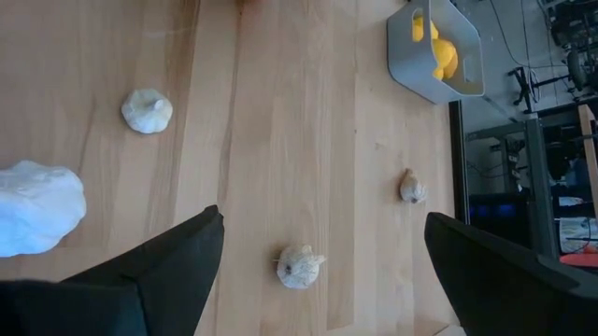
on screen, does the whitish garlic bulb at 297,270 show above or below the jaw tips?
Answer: below
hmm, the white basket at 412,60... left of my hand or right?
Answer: right
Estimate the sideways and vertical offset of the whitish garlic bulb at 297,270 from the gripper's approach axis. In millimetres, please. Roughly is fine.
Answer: left: 14 millimetres; down: 138 millimetres
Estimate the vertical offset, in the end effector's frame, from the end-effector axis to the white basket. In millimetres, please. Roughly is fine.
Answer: up: 52 millimetres
